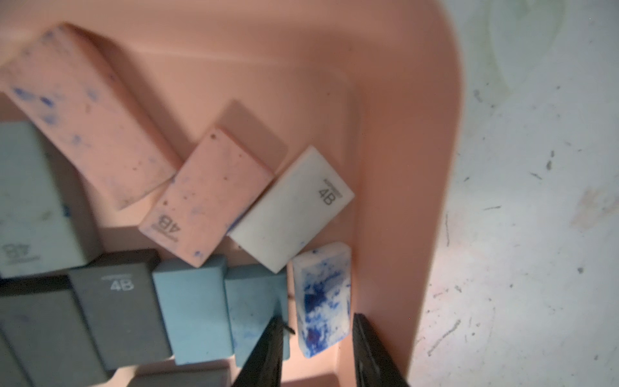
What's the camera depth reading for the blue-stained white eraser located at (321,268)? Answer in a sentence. From the lens, the blue-stained white eraser located at (321,268) is about 8.9 centimeters away.
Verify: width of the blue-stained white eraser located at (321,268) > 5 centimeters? No.
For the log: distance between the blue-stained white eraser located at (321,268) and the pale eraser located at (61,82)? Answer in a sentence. The actual distance between the blue-stained white eraser located at (321,268) and the pale eraser located at (61,82) is close to 9.8 centimeters.
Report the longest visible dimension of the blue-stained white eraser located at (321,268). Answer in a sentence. The longest measurement of the blue-stained white eraser located at (321,268) is around 4.3 centimeters.
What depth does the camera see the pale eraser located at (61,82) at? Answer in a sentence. Looking through the camera, the pale eraser located at (61,82) is about 6.1 centimeters away.
